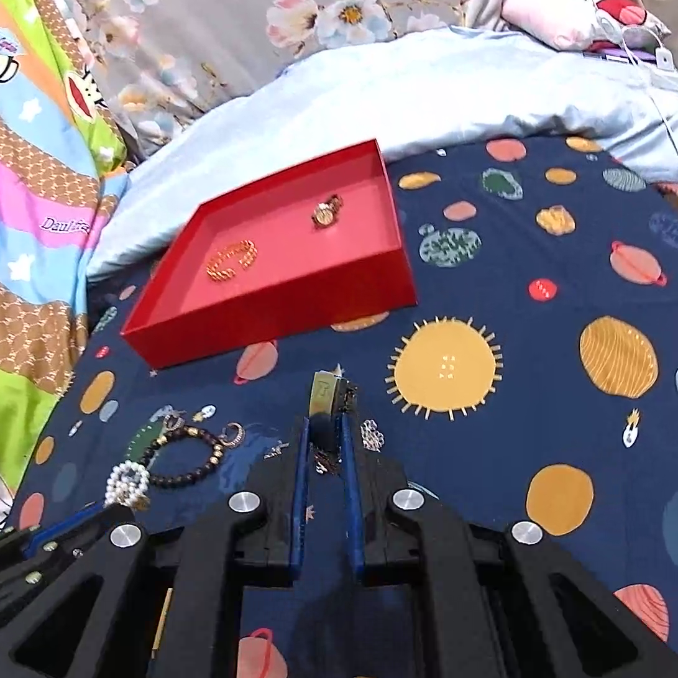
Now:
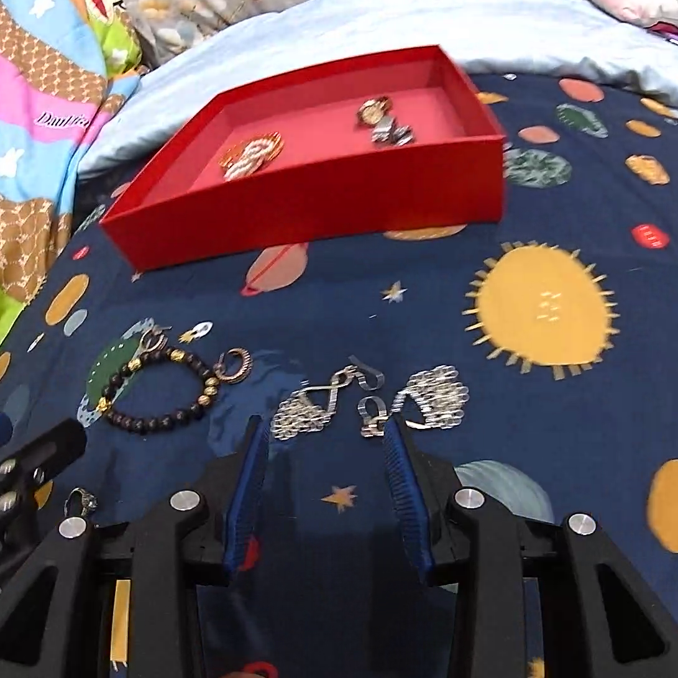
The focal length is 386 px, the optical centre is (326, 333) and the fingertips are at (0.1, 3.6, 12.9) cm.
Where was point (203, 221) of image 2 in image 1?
[200, 331]
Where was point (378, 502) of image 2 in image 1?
[330, 514]
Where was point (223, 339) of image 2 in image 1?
[224, 417]
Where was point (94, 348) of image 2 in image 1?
[128, 431]
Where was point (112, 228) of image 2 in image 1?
[130, 337]
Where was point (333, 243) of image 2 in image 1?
[295, 338]
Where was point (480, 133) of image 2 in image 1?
[393, 243]
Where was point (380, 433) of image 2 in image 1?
[329, 469]
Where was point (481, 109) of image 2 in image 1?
[395, 220]
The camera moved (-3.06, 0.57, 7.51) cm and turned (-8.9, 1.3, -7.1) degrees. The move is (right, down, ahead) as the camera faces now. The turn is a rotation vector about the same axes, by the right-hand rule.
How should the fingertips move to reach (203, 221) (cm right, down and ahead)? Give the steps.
Match in image 1: (200, 331)
Lens distortion: too large to triangulate
Depth by eye ≈ 20.7 cm
Right of the camera ≈ -7.1 cm
Down from the camera ≈ -6.4 cm
Offset = (right, down, depth) - fingertips = (-7.1, -6.4, 20.7) - (0.1, 3.6, 12.9) = (-7.2, -10.0, 7.8) cm
Between the fingers? no
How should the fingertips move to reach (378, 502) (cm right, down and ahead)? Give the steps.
Match in image 1: (330, 514)
Lens distortion: too large to triangulate
Depth by eye ≈ 12.3 cm
Right of the camera ≈ 1.8 cm
Down from the camera ≈ 5.8 cm
Offset = (right, down, depth) - fingertips = (1.8, 5.8, 12.3) - (0.1, 3.6, 12.9) = (1.7, 2.2, -0.6) cm
Between the fingers? no
